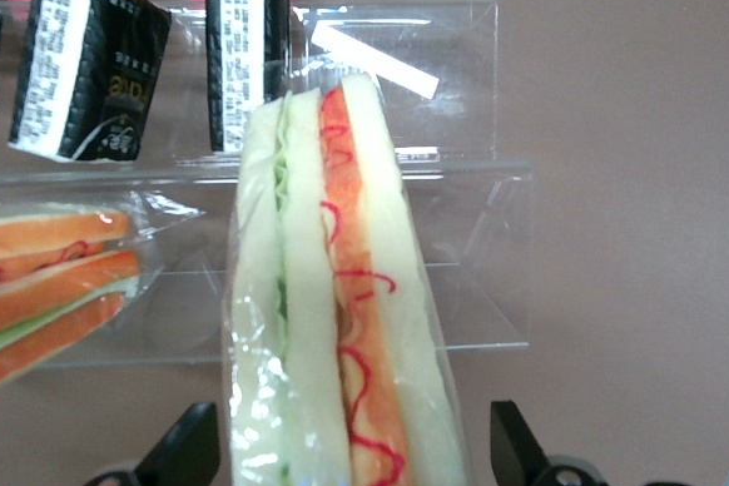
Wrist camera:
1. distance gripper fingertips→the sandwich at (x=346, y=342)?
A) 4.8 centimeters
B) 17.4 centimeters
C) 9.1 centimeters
A)
